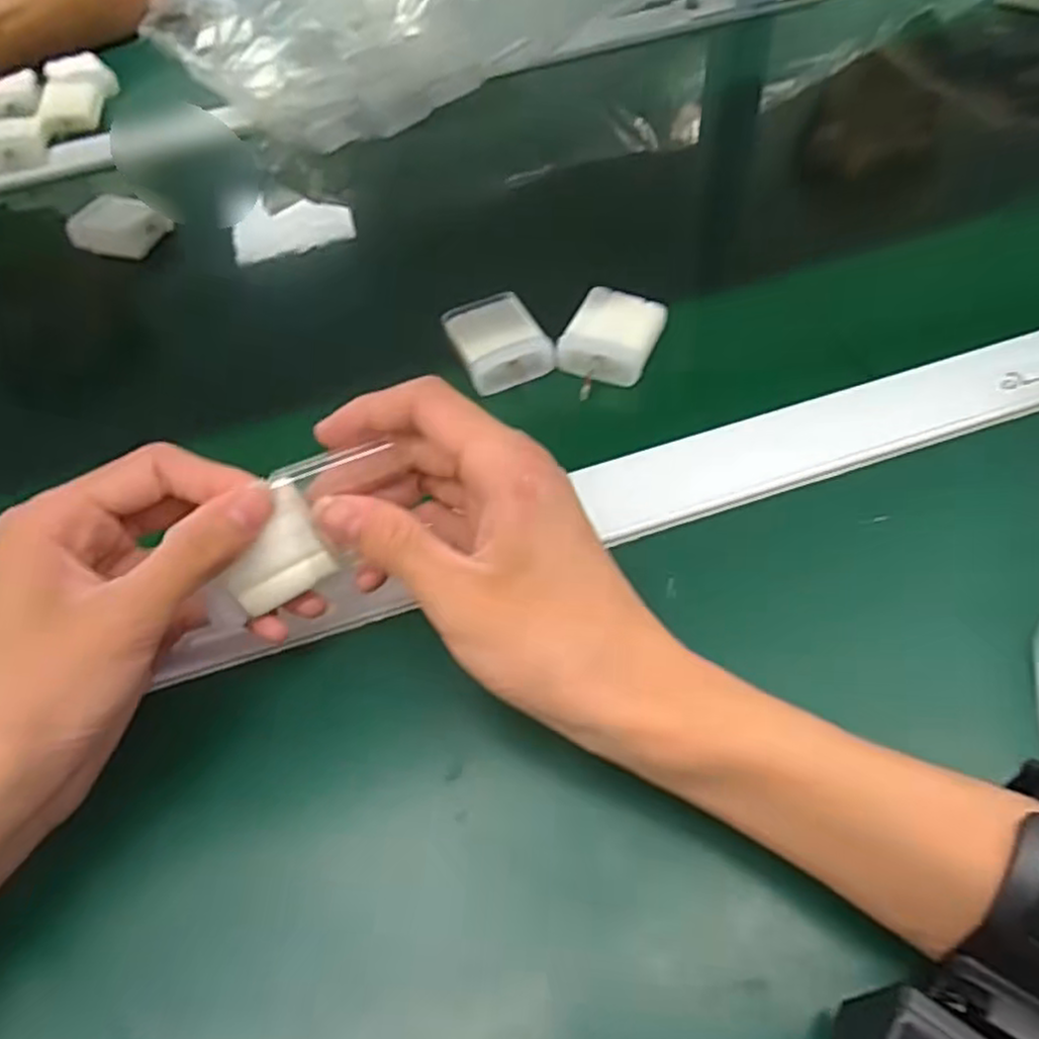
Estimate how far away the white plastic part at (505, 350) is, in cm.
37.5
